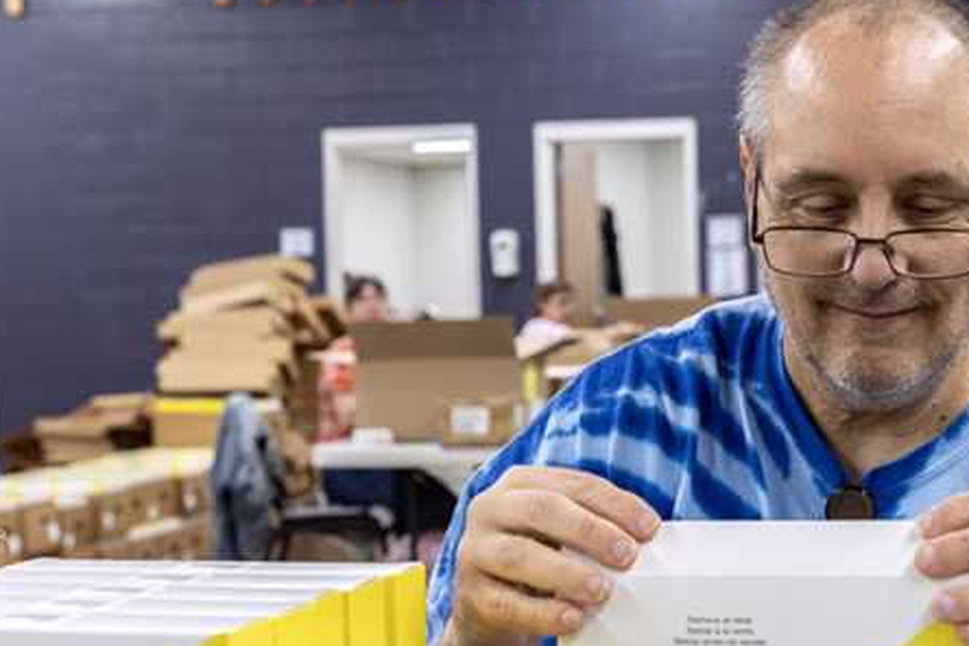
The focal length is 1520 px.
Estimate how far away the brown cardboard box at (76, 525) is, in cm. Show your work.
Edges: (76, 494), (76, 555)
Actual size ≈ 20.0 cm
Size in pixels = 555 − 494 = 61 px
Depth = focal length × actual size / size in pixels = 1520 × 20.0 / 61 = 498.4 cm
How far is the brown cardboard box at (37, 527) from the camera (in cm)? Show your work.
Edges: (39, 498), (39, 556)
Actual size ≈ 18.3 cm
Size in pixels = 556 − 498 = 58 px
Depth = focal length × actual size / size in pixels = 1520 × 18.3 / 58 = 479.6 cm
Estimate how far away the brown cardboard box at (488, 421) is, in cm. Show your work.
Edges: (436, 426), (528, 420)
Actual size ≈ 28.7 cm
Size in pixels = √((528 − 436)² + (426 − 420)²) = 92 px
Depth = focal length × actual size / size in pixels = 1520 × 28.7 / 92 = 474.2 cm
